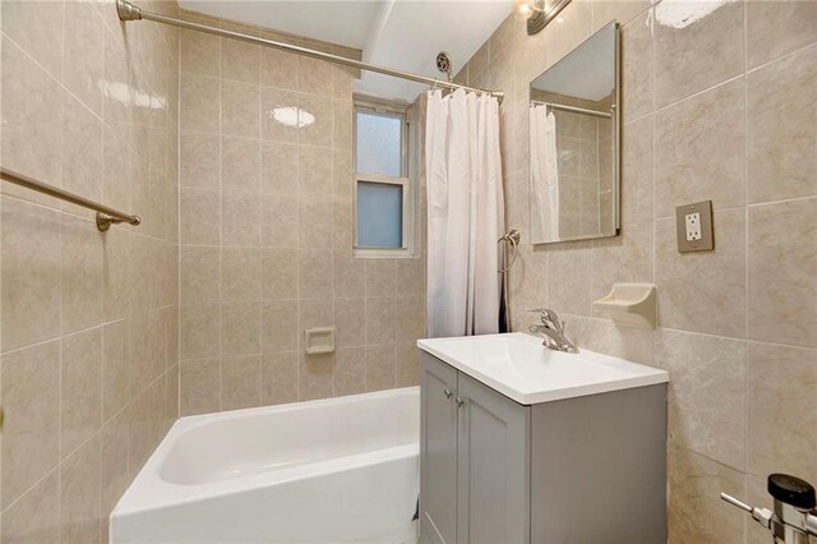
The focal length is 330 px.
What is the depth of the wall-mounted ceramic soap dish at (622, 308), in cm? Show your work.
Edges: (593, 305), (658, 305)
Actual span ≈ 19.8 cm
Span in the image = 658 - 593 = 65 px
Distance from the camera = focal length * actual span / span in the image = 330 * 19.8 / 65 = 100.5 cm
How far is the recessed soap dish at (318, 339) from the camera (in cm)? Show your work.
Edges: (304, 341), (335, 341)
Actual span ≈ 19.0 cm
Span in the image = 335 - 304 = 31 px
Distance from the camera = focal length * actual span / span in the image = 330 * 19.0 / 31 = 202.3 cm
